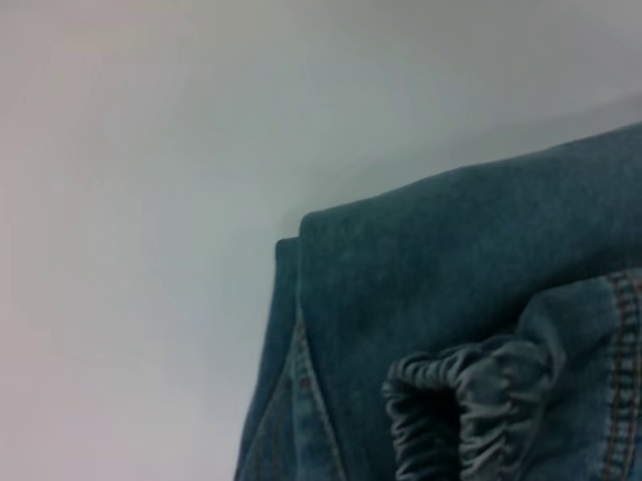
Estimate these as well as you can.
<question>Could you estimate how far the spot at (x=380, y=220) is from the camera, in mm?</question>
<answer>Looks like 220 mm.</answer>
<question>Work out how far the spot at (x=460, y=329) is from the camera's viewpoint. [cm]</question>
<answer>It's about 20.9 cm away.</answer>
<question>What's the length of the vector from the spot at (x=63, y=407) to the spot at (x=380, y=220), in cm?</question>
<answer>Best guess: 14.0 cm.</answer>
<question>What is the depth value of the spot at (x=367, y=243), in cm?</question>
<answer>That's 21.5 cm.</answer>
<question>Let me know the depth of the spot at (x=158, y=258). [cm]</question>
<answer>Depth: 24.8 cm.</answer>
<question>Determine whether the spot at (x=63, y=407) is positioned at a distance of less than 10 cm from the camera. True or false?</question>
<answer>false</answer>
